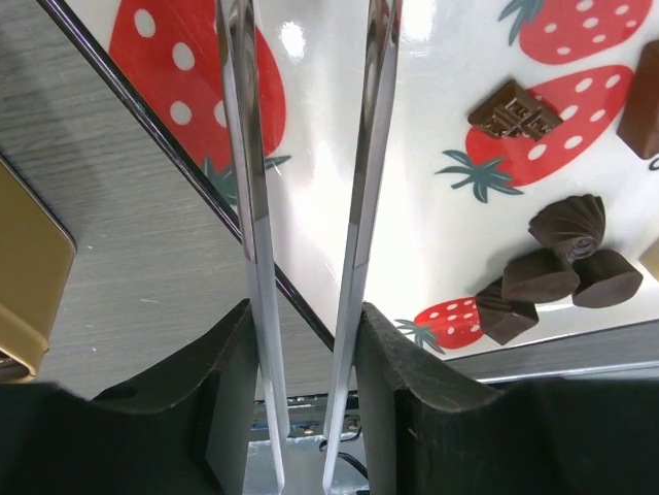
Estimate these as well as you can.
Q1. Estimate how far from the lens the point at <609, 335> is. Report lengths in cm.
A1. 32

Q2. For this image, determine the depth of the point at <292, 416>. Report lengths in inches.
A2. 16

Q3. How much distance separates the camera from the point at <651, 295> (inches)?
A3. 10

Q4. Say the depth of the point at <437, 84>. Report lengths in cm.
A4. 14

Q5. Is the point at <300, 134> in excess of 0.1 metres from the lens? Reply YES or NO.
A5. YES

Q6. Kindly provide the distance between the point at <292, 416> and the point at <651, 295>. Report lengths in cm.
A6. 30

